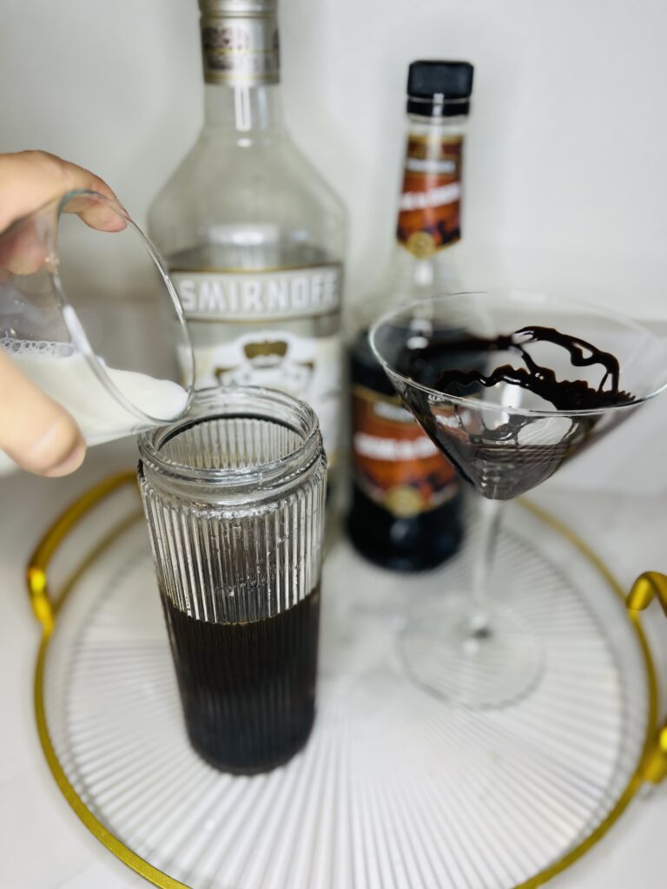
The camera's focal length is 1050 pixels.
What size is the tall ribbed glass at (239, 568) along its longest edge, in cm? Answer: I make the tall ribbed glass at (239, 568) about 17.8 centimeters.
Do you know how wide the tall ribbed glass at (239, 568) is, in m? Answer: It measures about 0.076 meters.
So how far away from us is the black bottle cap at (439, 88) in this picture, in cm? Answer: Close to 52.3 centimeters.
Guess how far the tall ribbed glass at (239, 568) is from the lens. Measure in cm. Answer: 47.0 centimeters or so.
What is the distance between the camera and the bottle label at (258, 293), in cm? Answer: Roughly 56.6 centimeters.
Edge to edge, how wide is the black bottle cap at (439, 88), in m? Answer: That'd be about 0.032 meters.
